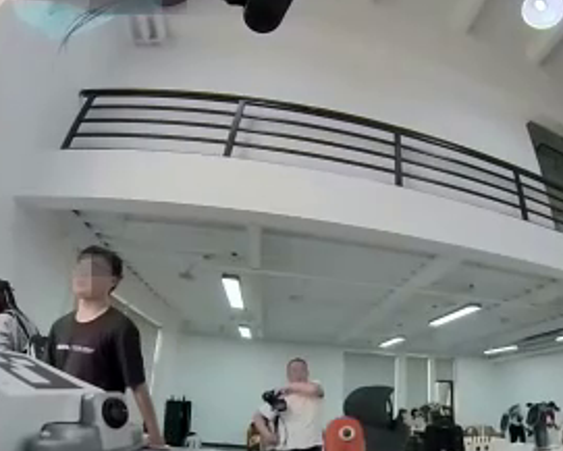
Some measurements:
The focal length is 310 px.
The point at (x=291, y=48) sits 3.54 m from the camera.
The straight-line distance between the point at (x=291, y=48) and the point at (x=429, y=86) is 1.63 m.
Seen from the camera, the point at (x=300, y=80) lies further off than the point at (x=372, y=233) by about 0.93 m.
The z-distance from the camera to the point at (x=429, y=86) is 3.55 m.
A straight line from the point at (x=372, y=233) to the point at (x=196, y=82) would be 2.34 m long.
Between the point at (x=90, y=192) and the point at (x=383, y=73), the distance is 3.15 m.
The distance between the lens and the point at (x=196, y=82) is 3.27 m.
